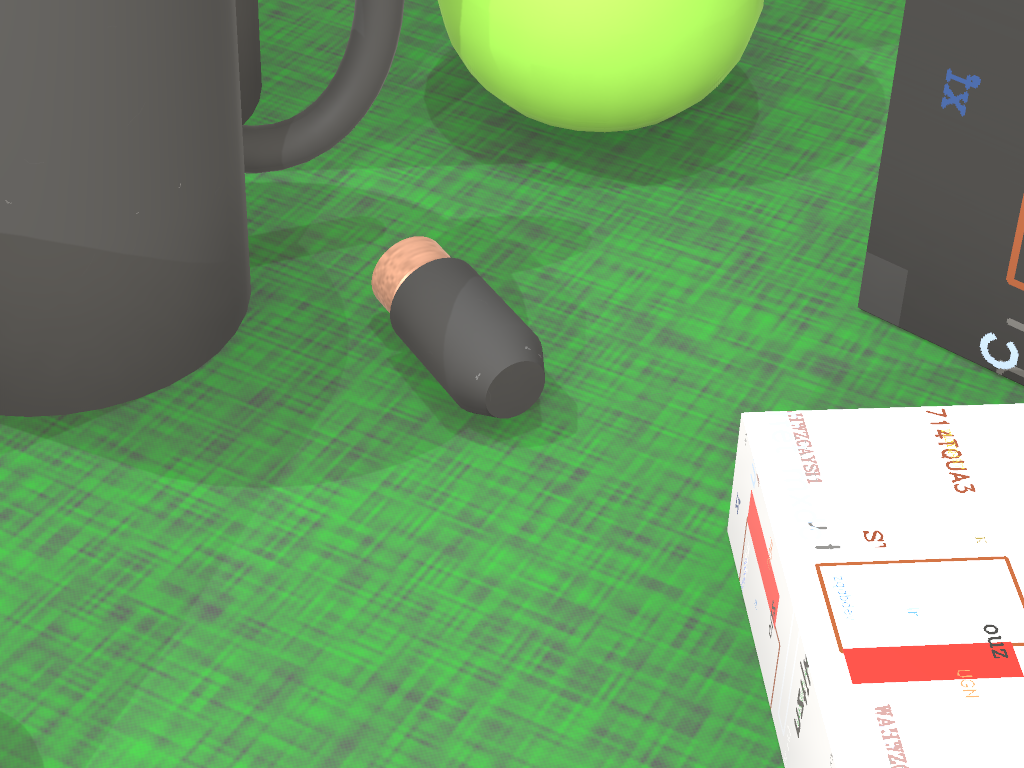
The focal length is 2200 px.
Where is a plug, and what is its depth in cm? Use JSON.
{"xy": [460, 329], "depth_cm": 42.3}
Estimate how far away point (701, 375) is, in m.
0.44
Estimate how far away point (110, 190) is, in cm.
40.2
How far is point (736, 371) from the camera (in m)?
0.45
